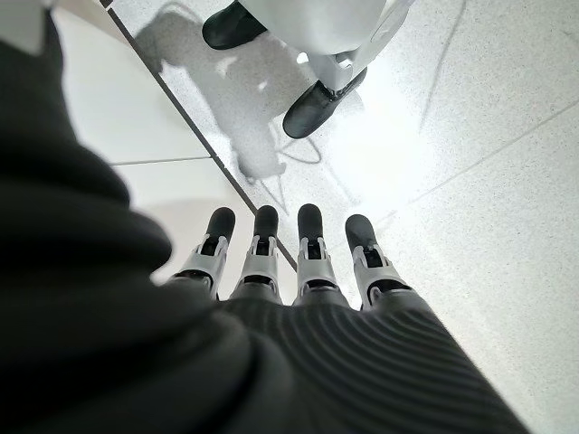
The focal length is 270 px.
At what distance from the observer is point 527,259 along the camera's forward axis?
21.06 inches

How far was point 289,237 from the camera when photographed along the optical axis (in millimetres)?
601

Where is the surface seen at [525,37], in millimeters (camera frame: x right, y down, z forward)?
(449, -314, 453)

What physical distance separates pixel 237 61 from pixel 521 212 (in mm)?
632

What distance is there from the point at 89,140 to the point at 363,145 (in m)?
0.467

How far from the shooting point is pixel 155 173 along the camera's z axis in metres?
0.320

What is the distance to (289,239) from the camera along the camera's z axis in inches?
23.65

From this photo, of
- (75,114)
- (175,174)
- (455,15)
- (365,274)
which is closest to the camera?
(365,274)

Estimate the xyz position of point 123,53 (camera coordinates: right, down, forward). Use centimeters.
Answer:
(-22.9, -26.4, 43.3)

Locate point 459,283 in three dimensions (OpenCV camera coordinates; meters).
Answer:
(0.407, 0.138, 0.569)

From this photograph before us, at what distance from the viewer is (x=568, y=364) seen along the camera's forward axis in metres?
0.554

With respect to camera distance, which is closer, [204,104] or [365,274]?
[365,274]

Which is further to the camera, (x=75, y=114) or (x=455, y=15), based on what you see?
(x=455, y=15)

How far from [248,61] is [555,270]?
29.26 inches

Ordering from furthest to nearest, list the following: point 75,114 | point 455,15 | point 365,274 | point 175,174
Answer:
point 455,15, point 175,174, point 75,114, point 365,274

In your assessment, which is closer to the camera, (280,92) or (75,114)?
(75,114)

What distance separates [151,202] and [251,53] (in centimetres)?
41.2

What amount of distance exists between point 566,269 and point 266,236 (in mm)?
725

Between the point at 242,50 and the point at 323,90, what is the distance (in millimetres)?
190

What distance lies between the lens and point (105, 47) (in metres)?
0.395

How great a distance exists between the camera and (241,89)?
55.8 centimetres

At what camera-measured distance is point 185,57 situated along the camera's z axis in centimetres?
56.2

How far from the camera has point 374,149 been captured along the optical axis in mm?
541
